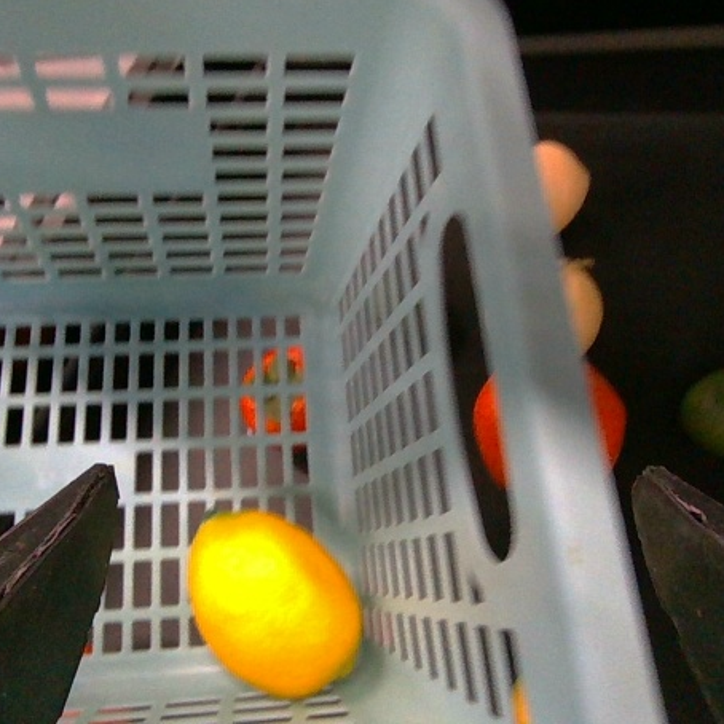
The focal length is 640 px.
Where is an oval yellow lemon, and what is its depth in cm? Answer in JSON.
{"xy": [275, 603], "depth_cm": 26.5}
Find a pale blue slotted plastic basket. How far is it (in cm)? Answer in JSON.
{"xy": [560, 437], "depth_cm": 15.2}
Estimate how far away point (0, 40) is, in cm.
20.2
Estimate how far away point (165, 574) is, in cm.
33.0
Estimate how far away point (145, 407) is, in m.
0.351
